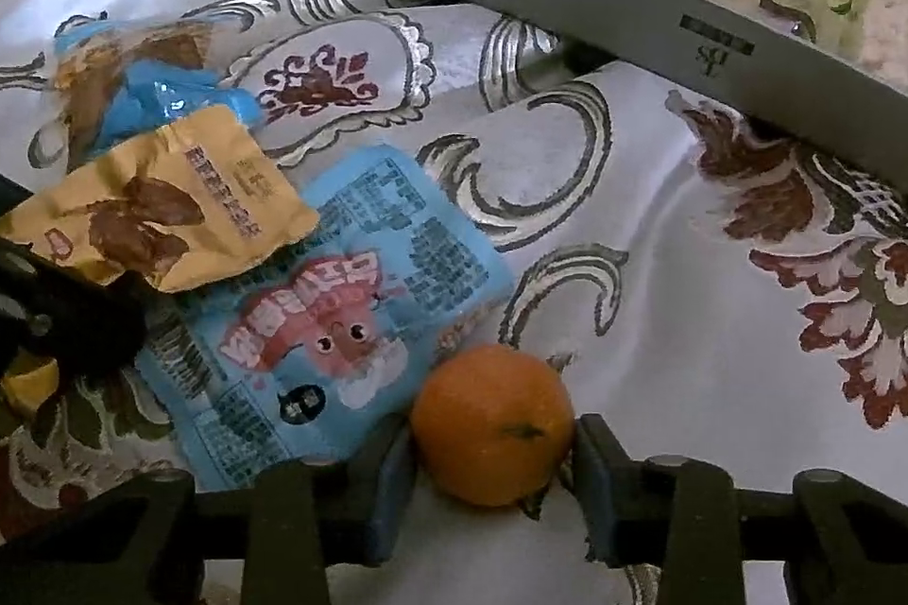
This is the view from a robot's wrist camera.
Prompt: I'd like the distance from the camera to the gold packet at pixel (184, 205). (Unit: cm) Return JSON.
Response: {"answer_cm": 17.0}

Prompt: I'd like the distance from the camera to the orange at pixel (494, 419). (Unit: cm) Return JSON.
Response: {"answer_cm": 13.2}

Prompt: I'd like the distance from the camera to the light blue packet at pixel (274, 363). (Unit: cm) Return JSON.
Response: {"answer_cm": 15.7}

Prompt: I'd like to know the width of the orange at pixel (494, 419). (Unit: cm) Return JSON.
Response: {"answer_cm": 3.2}

